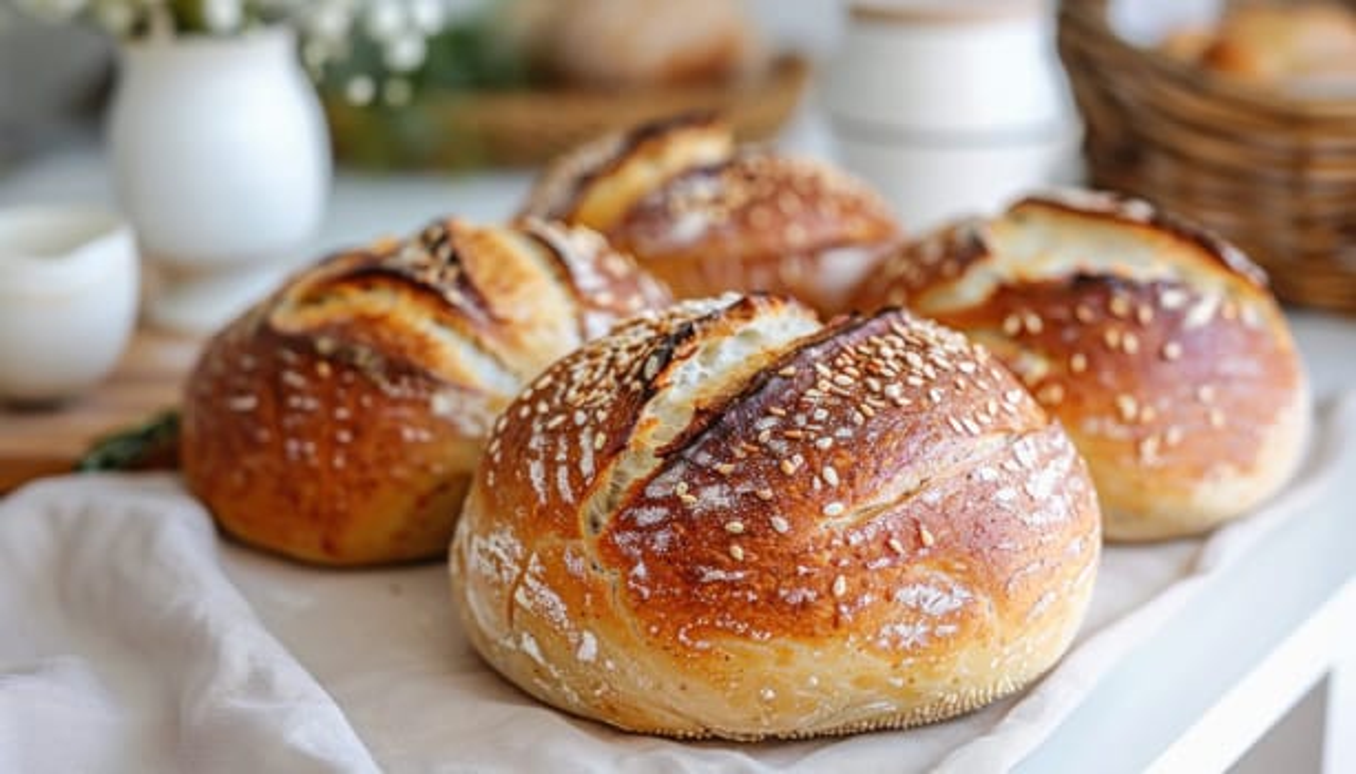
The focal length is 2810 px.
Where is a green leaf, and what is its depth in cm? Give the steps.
Pixel: (136, 447)
Opposite edges: (76, 467), (178, 434)
Size in the image = √((178 − 76)² + (467 − 434)²) = 107 px
Actual size ≈ 4.0 cm
Distance = focal length × actual size ÷ size in the image = 2810 × 4.0 ÷ 107 = 105.0 cm
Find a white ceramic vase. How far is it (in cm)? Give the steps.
Pixel: (217, 169)
Opposite edges: (211, 330), (222, 36)
Size in the image = √((222 − 211)² + (330 − 36)²) = 294 px
Actual size ≈ 12.7 cm
Distance = focal length × actual size ÷ size in the image = 2810 × 12.7 ÷ 294 = 121.4 cm
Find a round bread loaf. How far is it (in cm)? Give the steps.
Pixel: (773, 527)
Opposite edges: (454, 540), (1096, 518)
Size in the image = √((1096 − 454)² + (540 − 518)²) = 642 px
Actual size ≈ 20.0 cm
Distance = focal length × actual size ÷ size in the image = 2810 × 20.0 ÷ 642 = 87.5 cm
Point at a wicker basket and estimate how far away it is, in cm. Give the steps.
Pixel: (547, 120)
Opposite edges: (335, 142), (804, 89)
Size in the image = √((804 − 335)² + (142 − 89)²) = 472 px
Actual size ≈ 24.6 cm
Distance = focal length × actual size ÷ size in the image = 2810 × 24.6 ÷ 472 = 146.5 cm
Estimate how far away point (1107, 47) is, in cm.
120.2
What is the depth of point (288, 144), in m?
1.231
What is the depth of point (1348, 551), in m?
0.998
